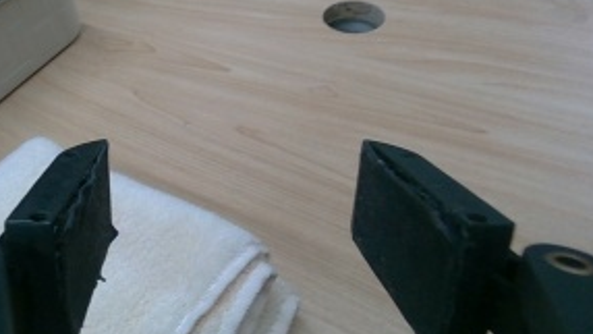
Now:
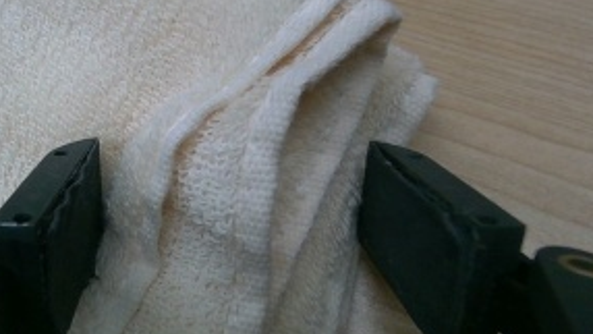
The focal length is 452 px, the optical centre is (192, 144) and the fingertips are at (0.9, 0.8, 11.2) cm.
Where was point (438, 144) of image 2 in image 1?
out of view
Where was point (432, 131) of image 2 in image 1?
[300, 326]
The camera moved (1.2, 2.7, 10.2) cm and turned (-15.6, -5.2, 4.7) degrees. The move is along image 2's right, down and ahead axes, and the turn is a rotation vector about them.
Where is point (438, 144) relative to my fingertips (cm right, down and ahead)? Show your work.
Same point in image 1: out of view, so can't triangulate
Depth ≈ 11.5 cm
Right of the camera = (x - centre x) × depth / focal length = (438 - 192) × 11.5 / 452 = 6.3 cm
Down from the camera = (y - centre y) × depth / focal length = (144 - 144) × 11.5 / 452 = 0.0 cm
Offset = (right, down, depth) - fingertips = (6.3, 0.0, 11.5) - (0.9, 0.8, 11.2) = (5.4, -0.8, 0.3) cm
Between the fingers? no
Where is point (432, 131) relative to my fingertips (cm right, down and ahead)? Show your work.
Same point in image 1: (300, 326)
Lens distortion: small
Corrected for the turn = (300, 326) rotated by (15.6, 5.2, -4.7) degrees = (345, 187)
Shift in x = 345 - 432 = -87 px
Pixels from centre = 345 - 192 = 153 px
Depth = (focal length × move right - pixels from centre × move ahead) / shift = (452 × 1.2 - 153 × 10.2) / (-87) = (542.4 - 1560.6) / (-87) = -1018.2 / (-87) = 11.7 cm
Right of the camera = (x - centre x) × depth / focal length = (432 - 192) × 11.7 / 452 = 6.2 cm
Down from the camera = (y - centre y) × depth / focal length = (131 - 144) × 11.7 / 452 = -0.3 cm
Offset = (right, down, depth) - fingertips = (6.2, -0.3, 11.7) - (0.9, 0.8, 11.2) = (5.3, -1.1, 0.5) cm
Between the fingers? no
